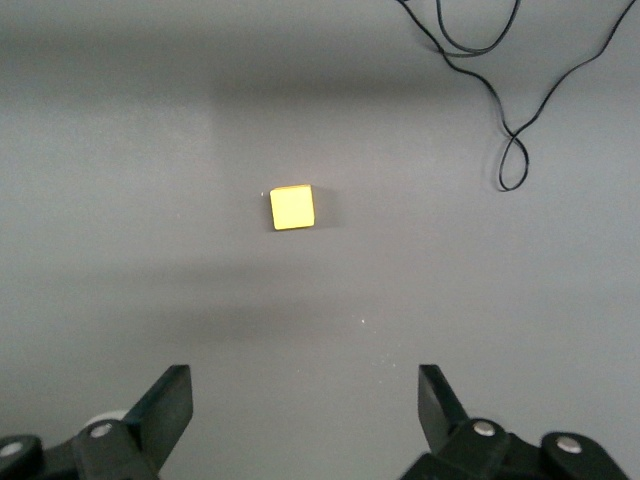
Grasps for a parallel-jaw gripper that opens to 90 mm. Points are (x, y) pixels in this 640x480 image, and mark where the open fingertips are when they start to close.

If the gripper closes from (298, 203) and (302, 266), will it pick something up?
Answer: No

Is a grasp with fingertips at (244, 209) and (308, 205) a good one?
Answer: No

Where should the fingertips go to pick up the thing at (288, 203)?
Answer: [[267, 209], [321, 202]]

